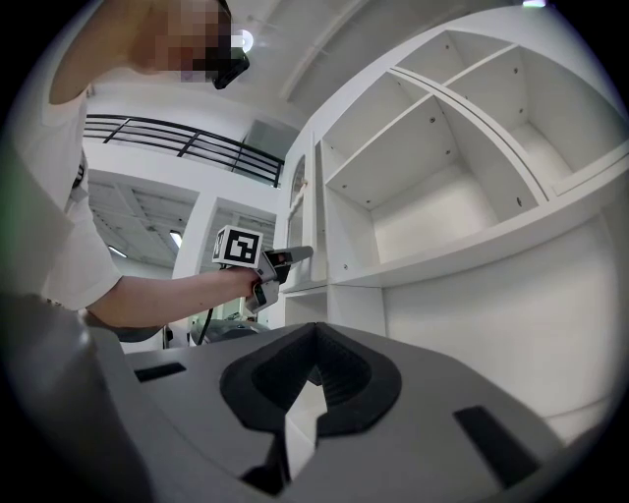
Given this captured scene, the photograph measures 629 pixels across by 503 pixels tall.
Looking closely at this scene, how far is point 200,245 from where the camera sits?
1.260 m

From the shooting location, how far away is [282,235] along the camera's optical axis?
1507 mm

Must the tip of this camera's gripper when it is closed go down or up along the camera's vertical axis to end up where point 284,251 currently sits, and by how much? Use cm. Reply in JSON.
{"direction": "up", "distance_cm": 4.7}

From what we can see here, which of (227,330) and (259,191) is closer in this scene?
(227,330)

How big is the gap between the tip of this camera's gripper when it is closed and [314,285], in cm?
28.2

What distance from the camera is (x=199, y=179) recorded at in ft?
4.585

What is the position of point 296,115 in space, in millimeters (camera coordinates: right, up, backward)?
(-543, 3670, -3235)

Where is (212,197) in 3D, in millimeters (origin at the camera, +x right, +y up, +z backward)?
(-1188, 590, -1456)

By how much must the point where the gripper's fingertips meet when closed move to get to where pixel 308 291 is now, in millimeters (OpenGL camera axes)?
(-16, -70, -315)

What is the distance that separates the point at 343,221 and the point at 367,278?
0.707 ft

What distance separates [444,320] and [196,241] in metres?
1.822

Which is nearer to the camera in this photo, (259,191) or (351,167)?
(351,167)

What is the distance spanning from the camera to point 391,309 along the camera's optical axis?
16.82 inches

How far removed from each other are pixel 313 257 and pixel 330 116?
5.359 ft

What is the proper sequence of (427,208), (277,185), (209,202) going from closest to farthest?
(427,208) < (209,202) < (277,185)

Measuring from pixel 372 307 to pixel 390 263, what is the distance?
234mm

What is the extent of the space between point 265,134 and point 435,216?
421.7cm

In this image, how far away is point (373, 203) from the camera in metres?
0.545

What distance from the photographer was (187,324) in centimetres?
100.3

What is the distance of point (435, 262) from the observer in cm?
20.0

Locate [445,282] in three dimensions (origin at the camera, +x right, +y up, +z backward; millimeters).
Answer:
(346, -89, -317)

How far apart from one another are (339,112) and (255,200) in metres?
1.389

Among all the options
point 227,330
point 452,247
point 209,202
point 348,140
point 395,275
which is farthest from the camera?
point 209,202

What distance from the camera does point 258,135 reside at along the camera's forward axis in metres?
3.069

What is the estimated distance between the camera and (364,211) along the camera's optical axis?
0.550 m

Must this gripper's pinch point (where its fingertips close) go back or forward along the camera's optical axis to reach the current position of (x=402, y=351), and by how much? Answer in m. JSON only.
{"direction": "back", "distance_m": 0.042}
